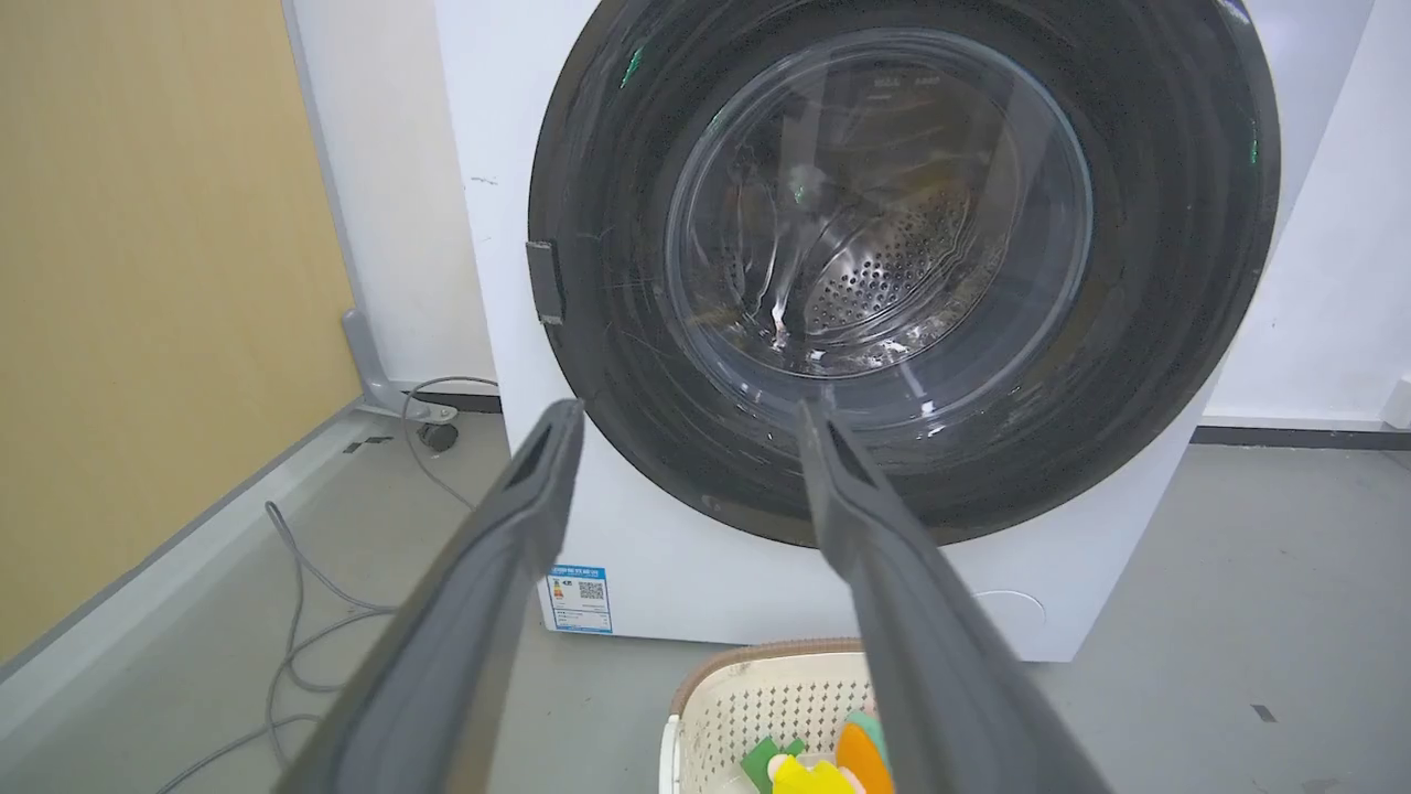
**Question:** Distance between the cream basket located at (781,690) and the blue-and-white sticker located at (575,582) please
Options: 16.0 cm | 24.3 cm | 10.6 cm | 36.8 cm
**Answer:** 24.3 cm

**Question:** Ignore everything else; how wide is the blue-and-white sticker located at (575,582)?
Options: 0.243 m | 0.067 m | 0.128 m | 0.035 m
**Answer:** 0.067 m

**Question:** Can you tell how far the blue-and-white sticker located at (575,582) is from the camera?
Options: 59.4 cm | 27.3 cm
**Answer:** 59.4 cm

